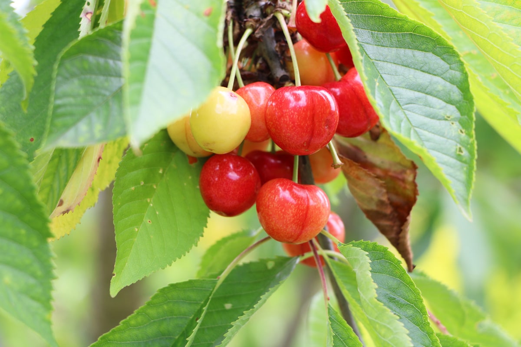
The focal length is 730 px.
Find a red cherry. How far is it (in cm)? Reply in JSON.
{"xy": [292, 210], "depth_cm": 22.9}
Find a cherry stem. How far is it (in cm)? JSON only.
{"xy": [289, 46], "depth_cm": 23.6}
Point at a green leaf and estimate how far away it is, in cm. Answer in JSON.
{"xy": [156, 210], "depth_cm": 24.6}
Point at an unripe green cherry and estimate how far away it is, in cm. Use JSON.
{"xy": [221, 121], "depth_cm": 21.4}
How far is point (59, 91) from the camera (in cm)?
18.9
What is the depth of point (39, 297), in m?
0.182
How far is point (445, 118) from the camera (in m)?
0.219
